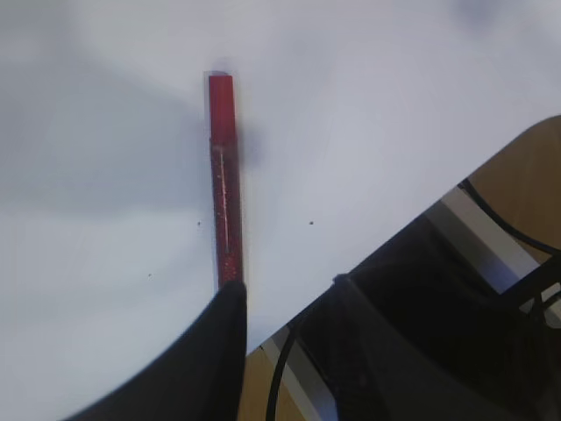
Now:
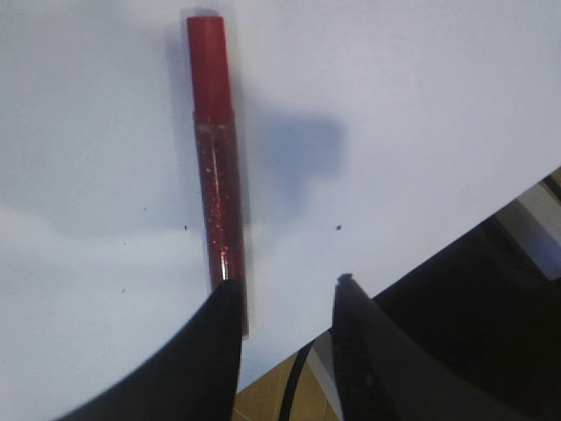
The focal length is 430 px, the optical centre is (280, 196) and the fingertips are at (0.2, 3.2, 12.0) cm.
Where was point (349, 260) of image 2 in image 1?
[321, 249]
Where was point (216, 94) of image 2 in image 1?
[226, 126]
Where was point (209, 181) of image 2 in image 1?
[218, 184]
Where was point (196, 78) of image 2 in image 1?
[213, 115]
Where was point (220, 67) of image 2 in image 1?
[229, 108]
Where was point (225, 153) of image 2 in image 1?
[231, 167]
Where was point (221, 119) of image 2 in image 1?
[229, 142]
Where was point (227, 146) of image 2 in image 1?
[232, 162]
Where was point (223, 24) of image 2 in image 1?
[232, 80]
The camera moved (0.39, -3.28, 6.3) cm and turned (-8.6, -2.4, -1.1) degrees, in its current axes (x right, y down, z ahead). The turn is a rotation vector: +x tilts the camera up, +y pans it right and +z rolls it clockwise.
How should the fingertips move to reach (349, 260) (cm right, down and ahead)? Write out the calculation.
Same point in image 1: (321, 249)
Lens distortion: small
Corrected for the turn = (321, 249) rotated by (8.6, 2.4, 1.1) degrees = (339, 185)
Shift in y = 185 - 260 = -75 px
Pixels from centre = 185 - 196 = -11 px
Depth = (focal length · move down - pixels from centre · move ahead) / shift = (430 · (-3.28) - (-11) · 6.3) / (-75) = (-1410.4 - (-69.3)) / (-75) = -1341.1 / (-75) = 17.9 cm
Right of the camera = (x - centre x) · depth / focal length = (349 - 280) · 17.9 / 430 = 2.9 cm
Down from the camera = (y - centre y) · depth / focal length = (260 - 196) · 17.9 / 430 = 2.7 cm
From the fingertips = (right, down, depth) - fingertips = (2.9, 2.7, 17.9) - (0.2, 3.2, 12.0) = (2.7, -0.5, 5.9) cm
Between the fingers? no
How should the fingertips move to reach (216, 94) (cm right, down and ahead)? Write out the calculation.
Same point in image 1: (226, 126)
Lens distortion: small
Corrected for the turn = (226, 126) rotated by (8.6, 2.4, 1.1) degrees = (245, 57)
Shift in y = 57 - 94 = -37 px
Pixels from centre = 57 - 196 = -139 px
Depth = (focal length · move down - pixels from centre · move ahead) / shift = (430 · (-3.28) - (-139) · 6.3) / (-37) = (-1410.4 - (-875.7)) / (-37) = -534.7 / (-37) = 14.5 cm
Right of the camera = (x - centre x) · depth / focal length = (216 - 280) · 14.5 / 430 = -2.2 cm
Down from the camera = (y - centre y) · depth / focal length = (94 - 196) · 14.5 / 430 = -3.4 cm
From the fingertips = (right, down, depth) - fingertips = (-2.2, -3.4, 14.5) - (0.2, 3.2, 12.0) = (-2.4, -6.6, 2.5) cm
Between the fingers? no
